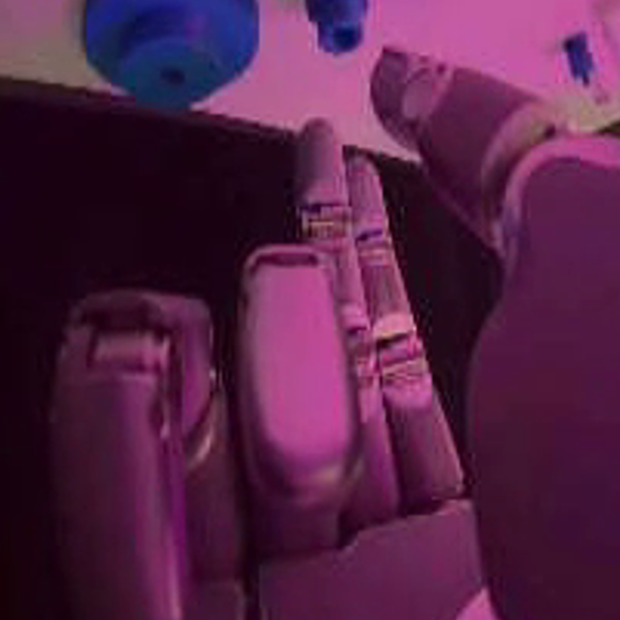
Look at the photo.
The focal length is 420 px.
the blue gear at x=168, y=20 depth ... 11.5cm.
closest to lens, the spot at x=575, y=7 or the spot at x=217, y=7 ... The spot at x=217, y=7.
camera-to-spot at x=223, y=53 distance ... 13.2cm.
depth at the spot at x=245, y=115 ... 21.1cm.
